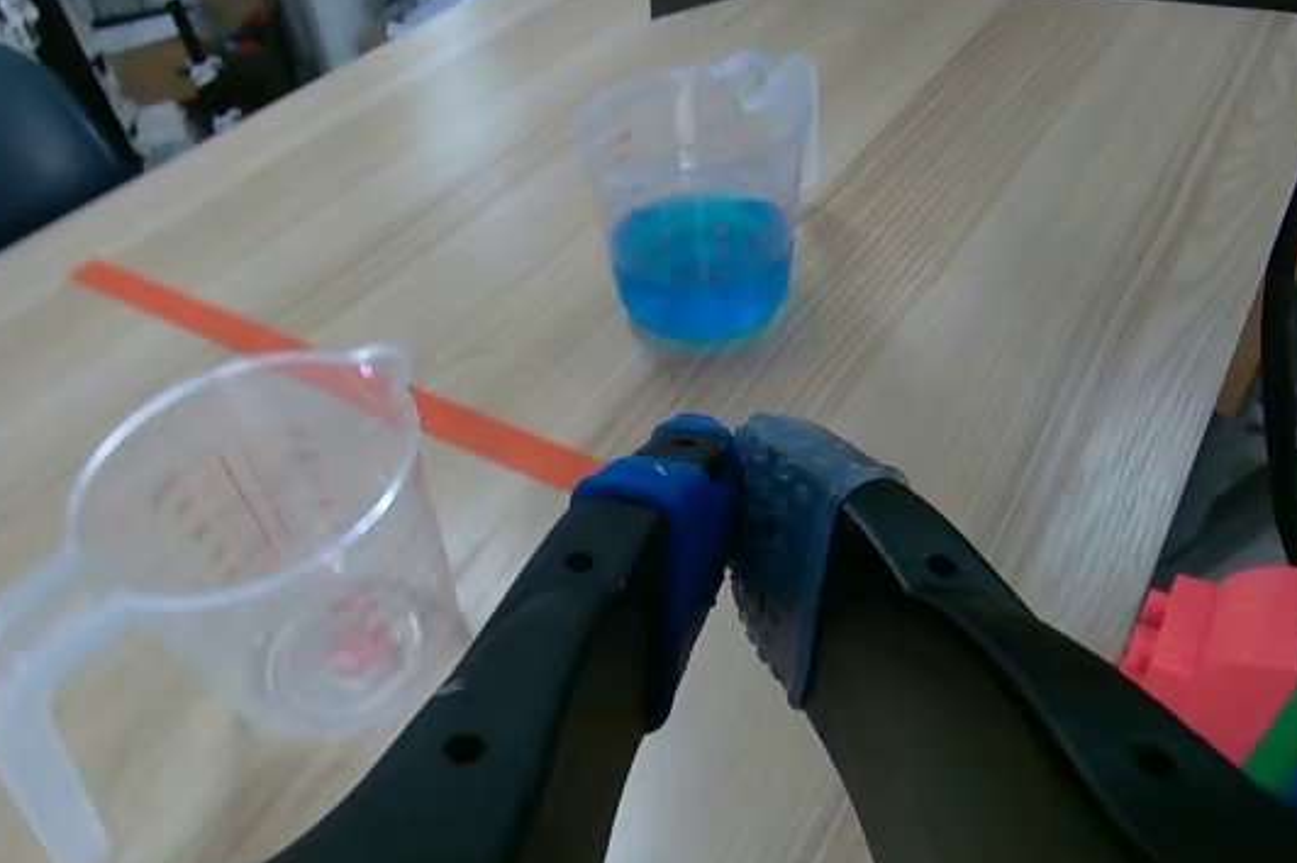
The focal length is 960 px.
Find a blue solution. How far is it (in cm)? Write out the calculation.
Pixel: (698, 262)
Edges: (613, 269), (788, 269)
Apparent size = 788 - 613 = 175 px
Physical size ≈ 7.2 cm
Depth = focal length × physical size / apparent size = 960 × 7.2 / 175 = 39.5 cm
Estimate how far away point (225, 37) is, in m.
2.277
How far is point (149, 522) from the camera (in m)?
0.271
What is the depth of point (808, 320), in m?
0.415
